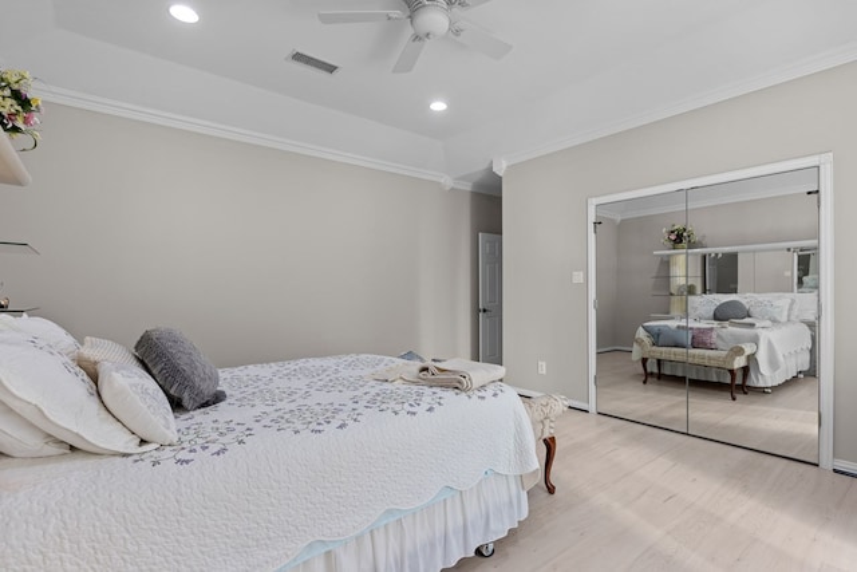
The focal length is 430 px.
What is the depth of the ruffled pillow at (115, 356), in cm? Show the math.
Opposite edges: (77, 361), (140, 362)
Real span ≈ 24.2 cm
Apparent span = √((140 - 77)² + (362 - 361)²) = 63 px
Depth = focal length × real span / apparent span = 430 × 24.2 / 63 = 165.2 cm
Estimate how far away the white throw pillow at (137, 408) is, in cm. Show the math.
Opposite edges: (98, 363), (177, 441)
Real span ≈ 33.6 cm
Apparent span = √((177 - 98)² + (441 - 363)²) = 111 px
Depth = focal length × real span / apparent span = 430 × 33.6 / 111 = 130.2 cm
